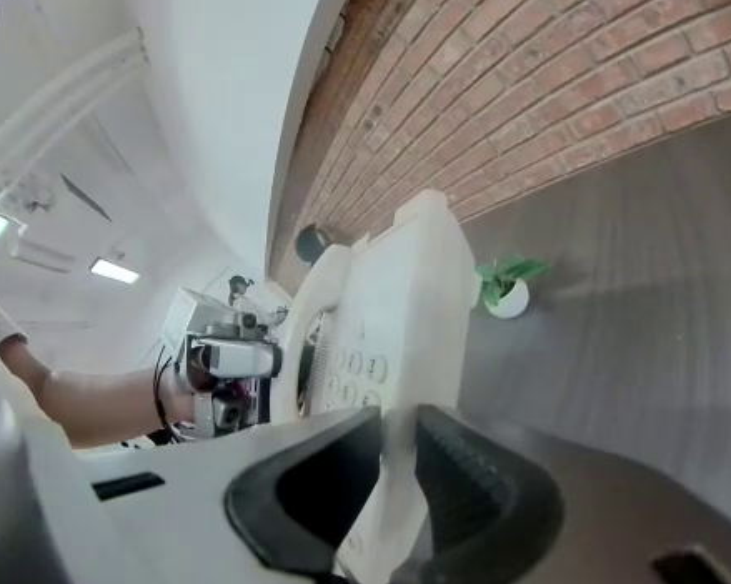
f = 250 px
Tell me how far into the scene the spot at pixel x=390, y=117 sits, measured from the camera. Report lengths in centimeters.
65 centimeters

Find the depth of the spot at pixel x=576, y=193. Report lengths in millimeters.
368 millimeters

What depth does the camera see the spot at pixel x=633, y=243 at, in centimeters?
21 centimeters

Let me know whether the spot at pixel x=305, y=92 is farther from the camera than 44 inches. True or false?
False

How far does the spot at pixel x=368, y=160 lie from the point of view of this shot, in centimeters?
84 centimeters

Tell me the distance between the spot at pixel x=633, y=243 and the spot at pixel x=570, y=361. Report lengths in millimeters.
181 millimeters

